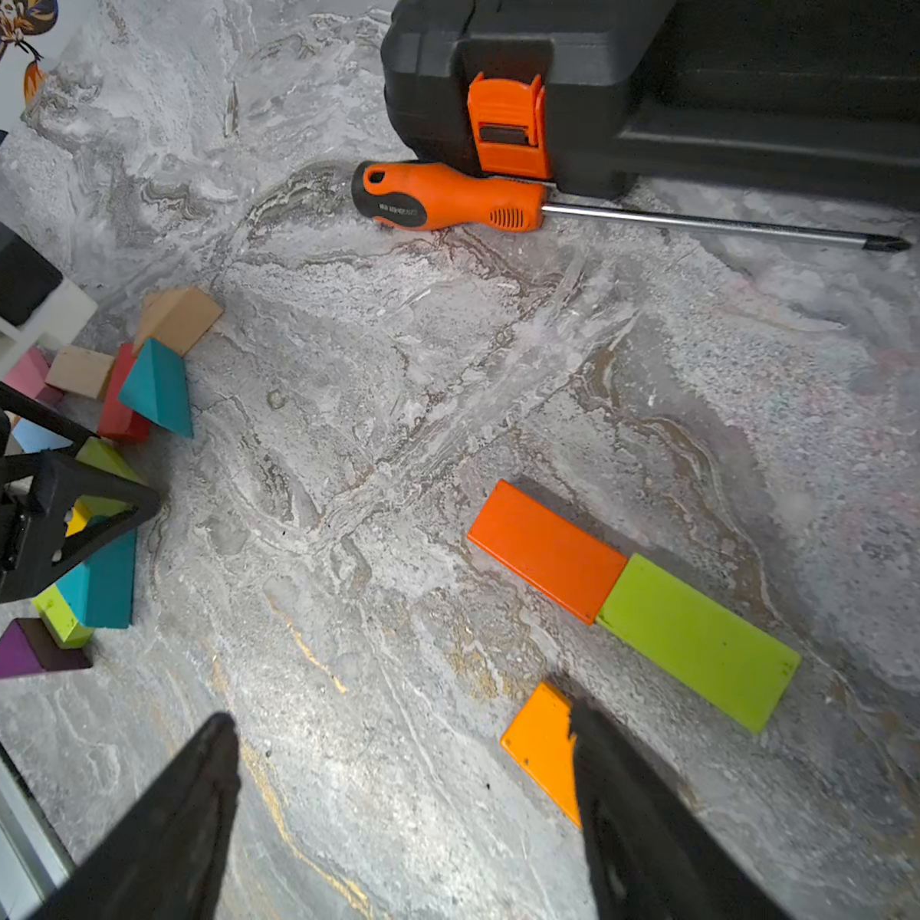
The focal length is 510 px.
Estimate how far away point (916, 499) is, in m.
0.188
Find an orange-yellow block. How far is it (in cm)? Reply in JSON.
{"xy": [535, 739], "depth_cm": 19.7}
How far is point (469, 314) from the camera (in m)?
0.274
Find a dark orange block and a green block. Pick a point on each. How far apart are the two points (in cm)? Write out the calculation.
Dark orange block: pixel (561, 560), depth: about 21.0 cm
Green block: pixel (673, 624), depth: about 19.0 cm
Difference across the image: about 4.0 cm
Depth difference = 21.0 - 19.0 = 2.0 cm
Straight-line distance = sqrt(difference across the image^2 + depth difference^2) = sqrt(4.0^2 + 2.0^2) = 4.5 cm
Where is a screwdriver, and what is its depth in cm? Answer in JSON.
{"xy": [418, 196], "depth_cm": 27.3}
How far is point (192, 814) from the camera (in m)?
0.069
